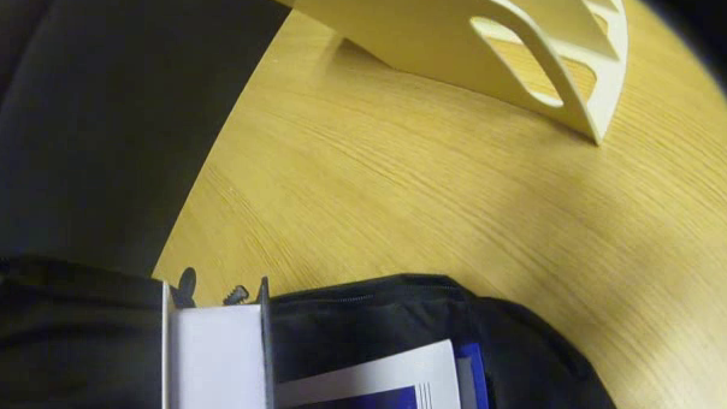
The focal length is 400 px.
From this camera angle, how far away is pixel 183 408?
91 millimetres

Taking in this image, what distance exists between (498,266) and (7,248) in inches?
22.70

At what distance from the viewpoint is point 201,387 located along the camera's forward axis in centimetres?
9.7

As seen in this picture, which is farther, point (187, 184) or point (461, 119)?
point (187, 184)

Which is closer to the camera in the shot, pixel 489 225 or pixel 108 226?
pixel 489 225

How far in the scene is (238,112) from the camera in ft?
1.721

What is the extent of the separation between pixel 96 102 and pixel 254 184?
233 millimetres

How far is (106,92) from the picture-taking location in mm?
387

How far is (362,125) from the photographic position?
372 millimetres

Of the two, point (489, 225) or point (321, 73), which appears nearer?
point (489, 225)

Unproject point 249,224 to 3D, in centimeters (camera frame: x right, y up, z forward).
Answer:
(-13.2, -2.6, 43.4)

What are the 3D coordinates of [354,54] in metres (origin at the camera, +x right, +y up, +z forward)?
(0.008, 0.192, 0.409)

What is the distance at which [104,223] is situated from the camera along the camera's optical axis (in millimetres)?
460

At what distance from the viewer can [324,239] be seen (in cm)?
35.4

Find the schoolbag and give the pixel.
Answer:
[34, 378]

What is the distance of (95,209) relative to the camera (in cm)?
44.1

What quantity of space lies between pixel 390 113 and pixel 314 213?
0.440 ft

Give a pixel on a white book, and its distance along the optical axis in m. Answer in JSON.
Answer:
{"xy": [220, 403], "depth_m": 0.096}

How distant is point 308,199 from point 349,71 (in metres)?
0.170
